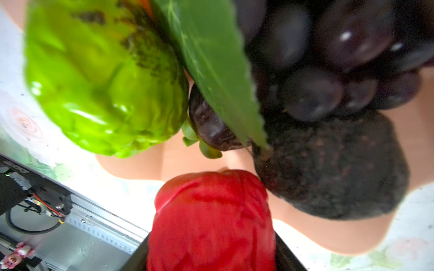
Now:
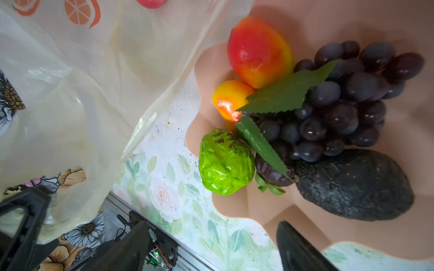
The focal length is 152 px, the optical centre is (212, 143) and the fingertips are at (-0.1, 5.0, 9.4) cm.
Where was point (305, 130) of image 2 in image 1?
[335, 28]
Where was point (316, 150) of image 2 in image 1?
[328, 95]
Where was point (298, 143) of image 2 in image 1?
[291, 73]
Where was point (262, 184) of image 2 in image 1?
[190, 136]
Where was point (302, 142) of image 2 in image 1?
[302, 70]
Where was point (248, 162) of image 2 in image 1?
[177, 96]
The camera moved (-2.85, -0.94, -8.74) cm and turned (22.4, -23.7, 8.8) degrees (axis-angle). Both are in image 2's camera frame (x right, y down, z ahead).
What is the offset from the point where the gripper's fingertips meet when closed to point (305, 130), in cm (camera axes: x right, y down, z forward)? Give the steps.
Match in image 1: (335, 28)
Lens distortion: small
With the camera's turn undone = (335, 28) rotated by (-22.4, 23.7, -8.8) degrees = (408, 48)
Shift in x = 408 - 305 = 103 px
Pixels from centre = 408 - 212 = 196 px
Depth = (focal length · move right - pixels from centre · move ahead) / shift = (152 · (-2.85) - 196 · (-8.74)) / 103 = (-433.2 - (-1713.04)) / 103 = 1279.84 / 103 = 12.4 cm
Right of the camera = (x - centre x) · depth / focal length = (305 - 212) · 12.4 / 152 = 7.6 cm
Down from the camera = (y - centre y) · depth / focal length = (130 - 143) · 12.4 / 152 = -1.1 cm
From the fingertips = (right, down, depth) - fingertips = (7.6, -1.1, 12.4) - (-0.1, 5.0, 9.4) = (7.7, -6.1, 3.0) cm
Would closing now pinch that exact spot? no
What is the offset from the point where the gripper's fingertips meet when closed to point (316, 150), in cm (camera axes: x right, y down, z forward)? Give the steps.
Match in image 1: (328, 95)
Lens distortion: small
With the camera's turn undone = (328, 95) rotated by (-22.4, 23.7, -8.8) degrees = (451, 116)
Shift in x = 451 - 316 = 135 px
Pixels from centre = 451 - 212 = 239 px
Depth = (focal length · move right - pixels from centre · move ahead) / shift = (152 · (-2.85) - 239 · (-8.74)) / 135 = (-433.2 - (-2088.86)) / 135 = 1655.66 / 135 = 12.3 cm
Right of the camera = (x - centre x) · depth / focal length = (316 - 212) · 12.3 / 152 = 8.4 cm
Down from the camera = (y - centre y) · depth / focal length = (150 - 143) · 12.3 / 152 = 0.6 cm
From the fingertips = (right, down, depth) - fingertips = (8.4, 0.6, 12.3) - (-0.1, 5.0, 9.4) = (8.5, -4.4, 2.9) cm
Would closing now pinch that exact spot? no
